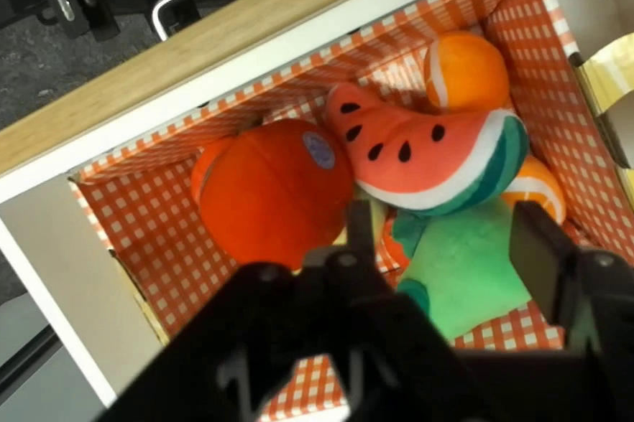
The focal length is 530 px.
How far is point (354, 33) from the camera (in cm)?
22.7
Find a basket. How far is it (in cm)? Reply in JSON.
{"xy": [130, 187], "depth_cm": 31.5}
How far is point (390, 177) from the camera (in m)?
0.253
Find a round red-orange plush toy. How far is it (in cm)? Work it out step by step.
Position in the image: (466, 78)
Endpoints: (424, 73), (506, 69)
Apparent size = sqrt((506 - 424)^2 + (73 - 69)^2) = 82 px
True size ≈ 4.3 cm
Distance = focal length * true size / apparent size = 530 * 4.3 / 82 = 27.8 cm
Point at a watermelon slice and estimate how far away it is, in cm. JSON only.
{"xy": [434, 162], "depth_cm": 23.5}
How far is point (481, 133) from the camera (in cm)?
22.7
